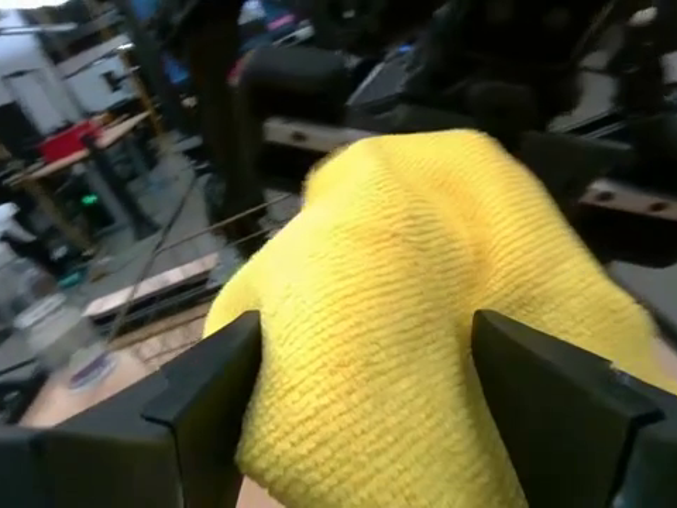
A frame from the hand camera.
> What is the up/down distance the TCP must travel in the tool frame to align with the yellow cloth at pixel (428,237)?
Up 2.4 cm.
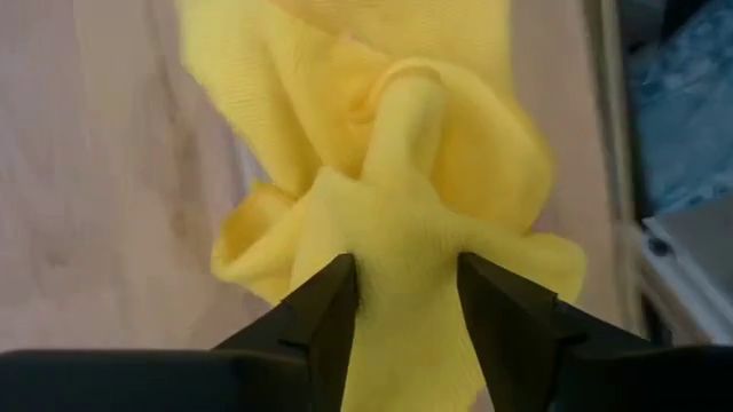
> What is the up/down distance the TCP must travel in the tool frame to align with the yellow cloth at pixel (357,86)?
Up 5.1 cm.
